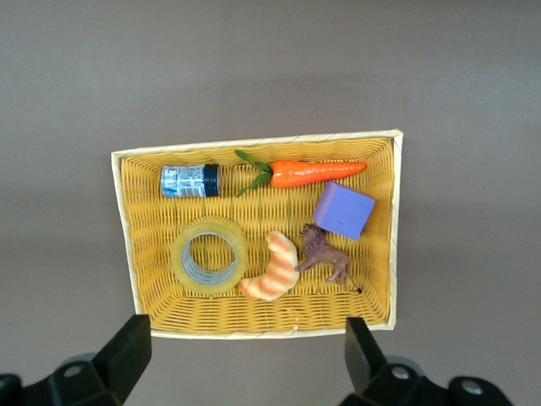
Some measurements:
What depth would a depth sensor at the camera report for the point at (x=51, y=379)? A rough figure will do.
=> 10 centimetres.
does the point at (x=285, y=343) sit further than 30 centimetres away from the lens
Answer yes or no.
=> Yes.
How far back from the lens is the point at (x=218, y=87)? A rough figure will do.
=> 49 centimetres.
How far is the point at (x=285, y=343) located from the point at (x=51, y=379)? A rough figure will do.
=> 51 centimetres.
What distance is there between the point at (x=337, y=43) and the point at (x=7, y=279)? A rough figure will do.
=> 65 centimetres.
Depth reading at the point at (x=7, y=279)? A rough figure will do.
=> 55 centimetres.
